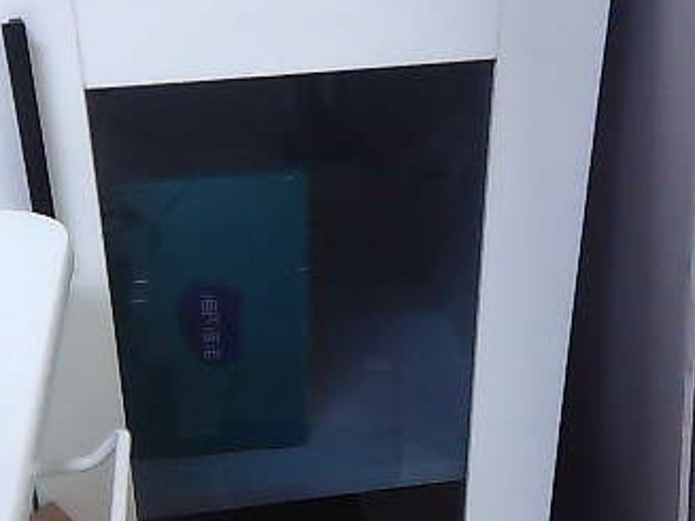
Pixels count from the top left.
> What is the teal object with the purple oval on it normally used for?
Holding or packaging things
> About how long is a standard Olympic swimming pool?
A standard Olympic swimming pool is 50 metres long.
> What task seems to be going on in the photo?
No task is clearly going on, as nothing in view is being held or worked on.
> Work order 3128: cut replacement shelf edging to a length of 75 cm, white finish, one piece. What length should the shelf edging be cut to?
75 cm
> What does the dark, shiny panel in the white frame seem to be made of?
It seems to be made of dark glass or glossy plastic.
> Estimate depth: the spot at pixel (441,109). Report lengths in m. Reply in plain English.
0.631 m, roughly.
